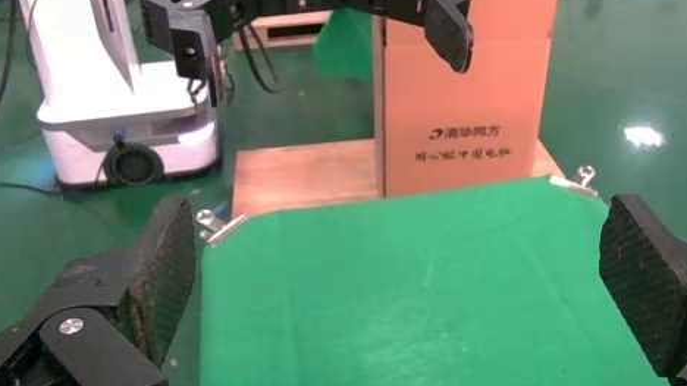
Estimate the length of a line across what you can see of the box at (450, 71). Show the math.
Real size ≈ 41.3 cm
Edges: (375, 71), (546, 71)
Size in pixels = 546 − 375 = 171 px
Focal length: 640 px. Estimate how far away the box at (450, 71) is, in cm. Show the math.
Depth = focal length × real size / size in pixels = 640 × 41.3 / 171 = 154.6 cm
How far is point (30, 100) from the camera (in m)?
2.977
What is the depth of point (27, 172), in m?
2.449
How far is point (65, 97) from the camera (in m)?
2.105
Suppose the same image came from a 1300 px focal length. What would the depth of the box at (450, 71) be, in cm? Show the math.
Depth = focal length × real size / size in pixels = 1300 × 41.3 / 171 = 314.0 cm
